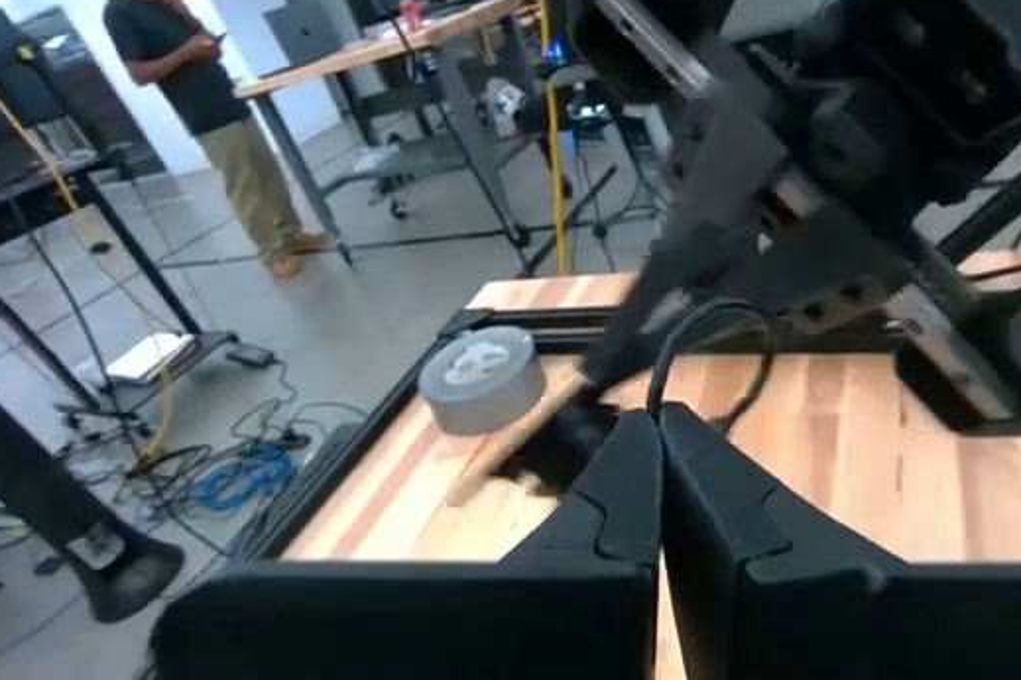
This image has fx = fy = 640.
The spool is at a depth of 688 millimetres.
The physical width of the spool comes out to 124 millimetres.
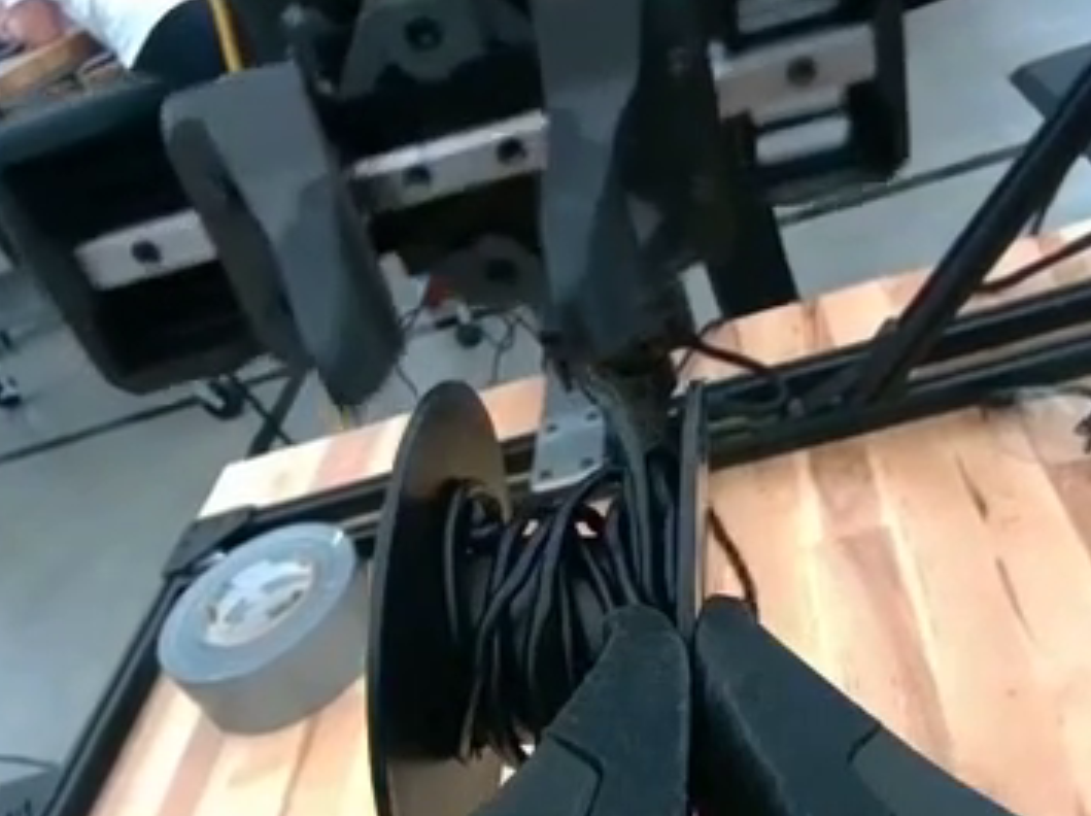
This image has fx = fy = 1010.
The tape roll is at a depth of 594 millimetres.
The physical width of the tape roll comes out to 125 millimetres.
